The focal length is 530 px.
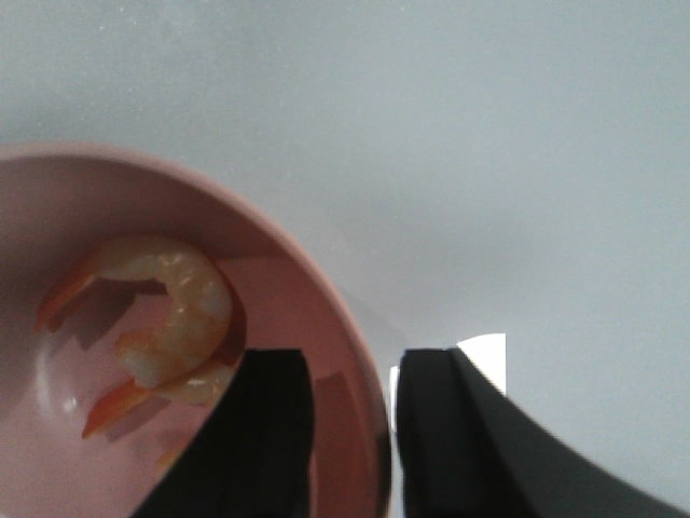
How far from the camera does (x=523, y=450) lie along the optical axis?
0.077 meters

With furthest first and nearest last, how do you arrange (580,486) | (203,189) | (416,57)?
(416,57) > (203,189) > (580,486)

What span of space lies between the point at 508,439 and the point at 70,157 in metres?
0.106

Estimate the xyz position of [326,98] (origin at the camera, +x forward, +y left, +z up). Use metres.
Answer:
(0.167, 0.005, 0.046)

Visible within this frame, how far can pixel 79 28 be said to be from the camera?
0.540ft

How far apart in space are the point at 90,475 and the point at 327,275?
0.097m

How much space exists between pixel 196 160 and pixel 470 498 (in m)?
0.130

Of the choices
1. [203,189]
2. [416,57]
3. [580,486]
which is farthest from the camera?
[416,57]

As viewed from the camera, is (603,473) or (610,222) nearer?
(603,473)

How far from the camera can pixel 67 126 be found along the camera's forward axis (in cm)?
16.7

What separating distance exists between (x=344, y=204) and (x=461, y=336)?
5.8 cm

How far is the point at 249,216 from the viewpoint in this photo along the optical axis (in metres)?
0.142

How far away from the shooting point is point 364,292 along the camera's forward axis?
17.2 centimetres

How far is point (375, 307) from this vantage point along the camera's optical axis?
173 mm

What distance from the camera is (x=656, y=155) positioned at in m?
0.168

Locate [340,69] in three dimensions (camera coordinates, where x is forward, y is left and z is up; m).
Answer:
(0.166, 0.001, 0.055)

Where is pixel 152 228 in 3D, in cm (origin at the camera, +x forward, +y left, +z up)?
(15.1, 5.4, 0.5)

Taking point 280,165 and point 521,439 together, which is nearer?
point 521,439

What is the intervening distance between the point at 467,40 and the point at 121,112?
0.110 m

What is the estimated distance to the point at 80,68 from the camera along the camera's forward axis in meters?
0.166

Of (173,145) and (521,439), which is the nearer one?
(521,439)

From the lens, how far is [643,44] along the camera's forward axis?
16.5cm

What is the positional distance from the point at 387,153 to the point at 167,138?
0.069m
